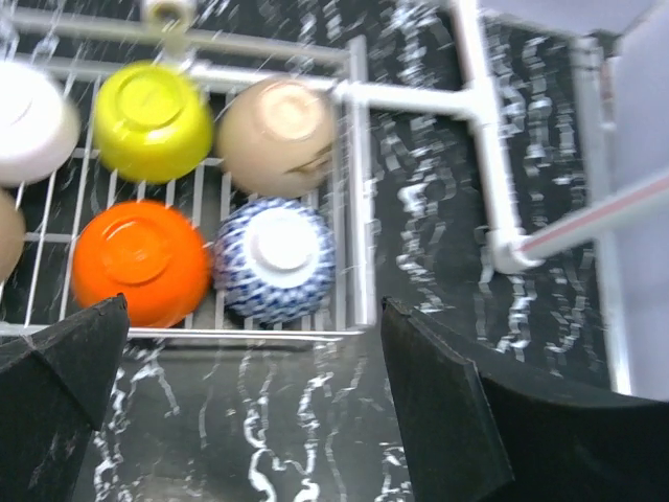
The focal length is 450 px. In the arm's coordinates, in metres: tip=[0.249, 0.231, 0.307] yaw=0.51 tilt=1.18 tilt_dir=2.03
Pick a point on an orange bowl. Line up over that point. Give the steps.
Orange bowl: at (139, 253)
Spot straight below the gripper: (224, 368)
Gap right in the picture ≈ -0.070 m
Gap up in the picture ≈ 0.079 m
Picture right, in the arm's axes = (cos(yaw), sin(yaw)) = (cos(0.51), sin(0.51)) = (0.873, 0.488)
Picture up, in the arm's axes = (-sin(yaw), cos(yaw)) = (-0.488, 0.873)
Move = gap right × picture right + gap up × picture up = -0.070 × (0.873, 0.488) + 0.079 × (-0.488, 0.873) = (-0.100, 0.035) m
Goal = tip + move = (0.249, 0.231) + (-0.100, 0.035) = (0.149, 0.266) m
Length of the move = √((-0.100)² + 0.035²) = 0.106 m
Lined up before the move (within 0.02 m)? 0.106 ≥ 0.02, so no
